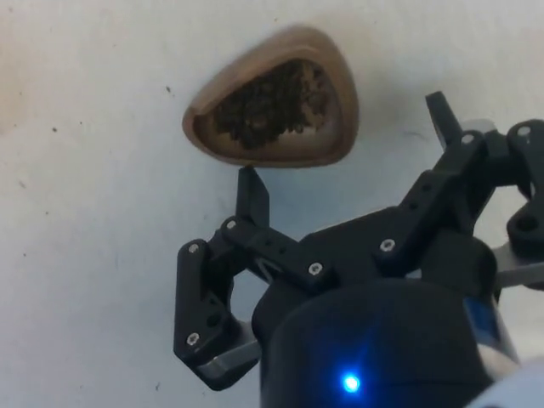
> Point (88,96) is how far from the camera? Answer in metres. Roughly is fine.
0.30 m.
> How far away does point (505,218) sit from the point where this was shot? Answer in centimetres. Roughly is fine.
Depth: 35 cm.
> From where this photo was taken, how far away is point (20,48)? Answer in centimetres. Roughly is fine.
Roughly 28 cm.
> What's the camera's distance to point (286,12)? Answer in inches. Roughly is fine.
The camera is 10 in from point (286,12).
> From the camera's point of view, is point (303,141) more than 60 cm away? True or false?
false
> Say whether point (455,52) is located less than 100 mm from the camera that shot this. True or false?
false
